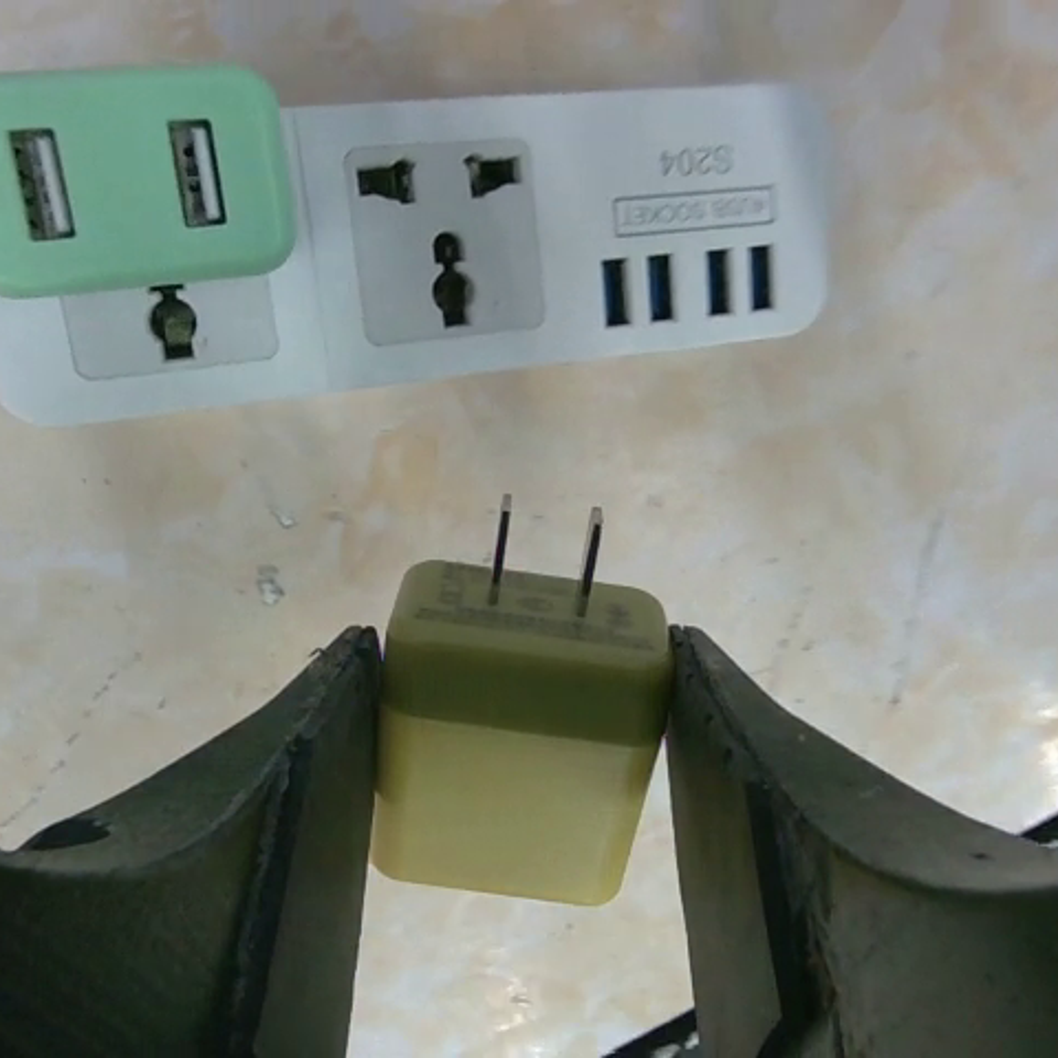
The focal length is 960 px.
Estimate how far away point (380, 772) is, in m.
0.13
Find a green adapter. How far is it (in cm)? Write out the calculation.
Location: (109, 166)
Opposite edges: (102, 70), (122, 287)
Size in pixels = √((122 - 102)² + (287 - 70)²) = 218 px
True size ≈ 2.5 cm
Depth = focal length · true size / size in pixels = 960 · 2.5 / 218 = 11.0 cm
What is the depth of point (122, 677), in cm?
20.4
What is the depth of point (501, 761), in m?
0.13
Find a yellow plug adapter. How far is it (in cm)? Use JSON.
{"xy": [525, 673], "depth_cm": 12.8}
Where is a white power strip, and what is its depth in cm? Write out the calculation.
Location: (609, 225)
Opposite edges: (382, 104), (416, 380)
Size in pixels = √((416 - 382)² + (380 - 104)²) = 278 px
True size ≈ 4.8 cm
Depth = focal length · true size / size in pixels = 960 · 4.8 / 278 = 16.6 cm
